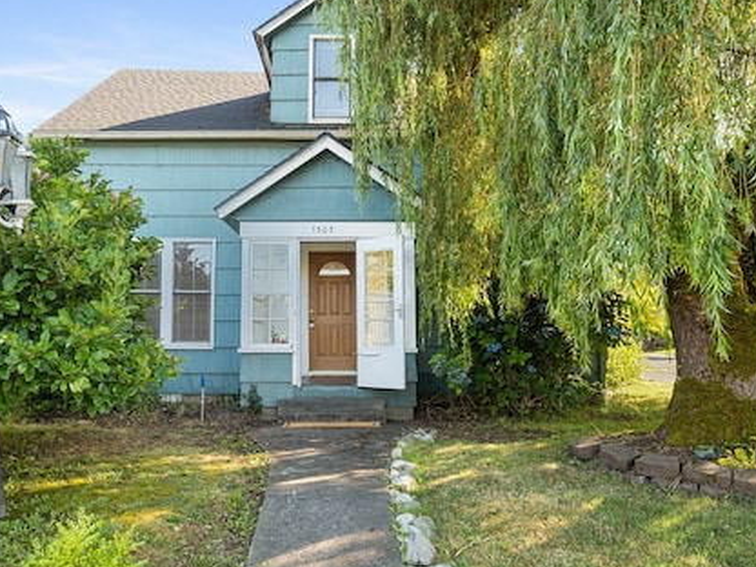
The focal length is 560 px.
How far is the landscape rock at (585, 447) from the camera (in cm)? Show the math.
Edges: (568, 450), (603, 442)
True size ≈ 37.9 cm
Apparent size = √((603 − 568)² + (450 − 442)²) = 36 px
Depth = focal length × true size ÷ apparent size = 560 × 37.9 ÷ 36 = 589.6 cm
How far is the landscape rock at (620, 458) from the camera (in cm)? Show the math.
Edges: (598, 454), (638, 454)
True size ≈ 38.6 cm
Apparent size = 638 − 598 = 40 px
Depth = focal length × true size ÷ apparent size = 560 × 38.6 ÷ 40 = 540.4 cm
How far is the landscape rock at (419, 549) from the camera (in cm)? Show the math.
Edges: (417, 527), (417, 566)
True size ≈ 24.7 cm
Apparent size = 566 − 527 = 39 px
Depth = focal length × true size ÷ apparent size = 560 × 24.7 ÷ 39 = 354.7 cm
